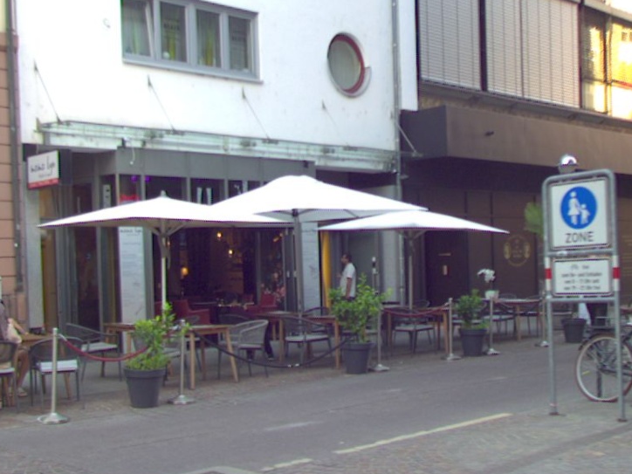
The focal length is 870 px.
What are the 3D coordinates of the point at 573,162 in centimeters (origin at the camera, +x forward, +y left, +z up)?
(1880, -553, 153)

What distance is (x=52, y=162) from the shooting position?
12.4 meters

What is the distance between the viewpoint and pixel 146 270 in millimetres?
14427

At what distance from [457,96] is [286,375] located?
10.7 meters

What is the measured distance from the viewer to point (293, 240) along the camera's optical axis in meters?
16.9

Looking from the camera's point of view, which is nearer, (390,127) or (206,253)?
(390,127)

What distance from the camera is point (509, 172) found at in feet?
70.5

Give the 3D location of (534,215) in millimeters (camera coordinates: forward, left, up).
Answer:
(19047, -4770, 452)

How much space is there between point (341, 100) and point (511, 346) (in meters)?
5.88

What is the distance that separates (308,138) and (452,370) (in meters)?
6.37

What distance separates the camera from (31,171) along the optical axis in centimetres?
1289

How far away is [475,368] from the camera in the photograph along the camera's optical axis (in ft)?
41.1

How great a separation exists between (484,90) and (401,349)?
8166mm

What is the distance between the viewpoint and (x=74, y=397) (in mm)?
10386

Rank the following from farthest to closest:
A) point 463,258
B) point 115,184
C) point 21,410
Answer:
point 463,258
point 115,184
point 21,410

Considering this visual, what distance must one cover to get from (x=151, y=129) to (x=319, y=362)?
467 centimetres

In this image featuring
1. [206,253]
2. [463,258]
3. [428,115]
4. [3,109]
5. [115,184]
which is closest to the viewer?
[3,109]

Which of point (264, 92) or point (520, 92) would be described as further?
point (520, 92)

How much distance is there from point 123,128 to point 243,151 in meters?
2.51

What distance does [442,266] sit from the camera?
68.3ft

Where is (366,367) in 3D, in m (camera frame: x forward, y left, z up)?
(11.99, -0.69, -1.77)

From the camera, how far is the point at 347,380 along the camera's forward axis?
37.2 feet

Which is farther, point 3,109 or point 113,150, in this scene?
point 113,150
